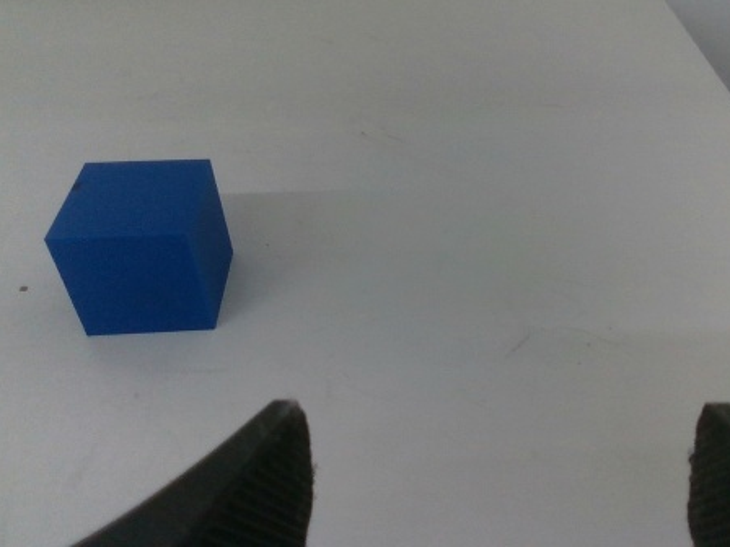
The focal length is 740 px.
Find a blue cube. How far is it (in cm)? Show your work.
Position in the image: (142, 246)
Opposite edges: (50, 251), (230, 243)
Apparent span = √((230 − 50)² + (251 − 243)²) = 180 px
Real span ≈ 7.3 cm
Depth = focal length × real span ÷ apparent span = 740 × 7.3 ÷ 180 = 30.0 cm
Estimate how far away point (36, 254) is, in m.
0.338
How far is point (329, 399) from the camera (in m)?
0.278
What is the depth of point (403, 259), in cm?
34.2
